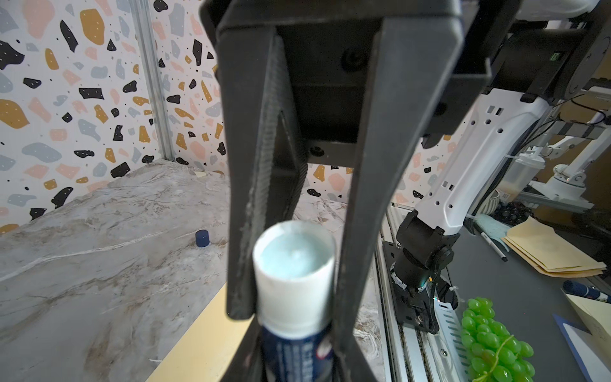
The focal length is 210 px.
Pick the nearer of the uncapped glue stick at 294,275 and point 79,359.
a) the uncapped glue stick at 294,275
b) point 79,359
a
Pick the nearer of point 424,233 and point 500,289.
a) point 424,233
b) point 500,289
a
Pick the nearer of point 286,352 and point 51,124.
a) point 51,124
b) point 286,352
b
